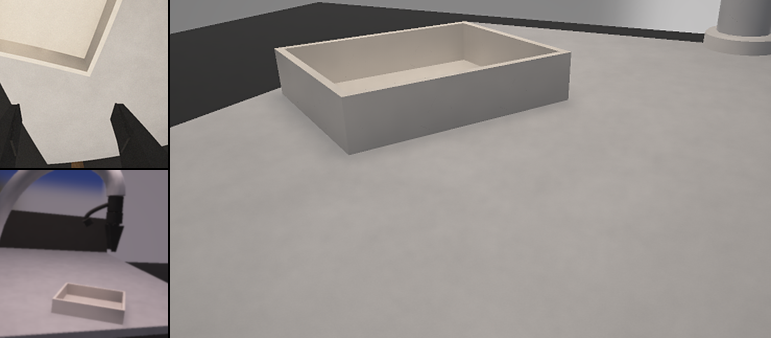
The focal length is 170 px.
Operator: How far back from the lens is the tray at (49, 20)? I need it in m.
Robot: approx. 0.262 m
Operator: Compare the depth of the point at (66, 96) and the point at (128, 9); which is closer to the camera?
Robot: the point at (128, 9)
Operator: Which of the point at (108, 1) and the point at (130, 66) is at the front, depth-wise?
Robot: the point at (108, 1)
